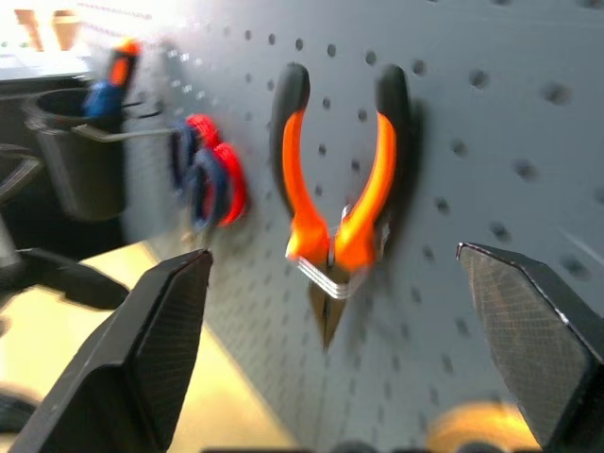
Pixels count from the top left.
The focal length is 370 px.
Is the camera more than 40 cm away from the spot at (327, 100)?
Nope
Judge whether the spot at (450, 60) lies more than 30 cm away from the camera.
Nope
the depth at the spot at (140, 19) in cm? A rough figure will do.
35 cm
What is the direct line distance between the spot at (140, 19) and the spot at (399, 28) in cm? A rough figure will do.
30 cm
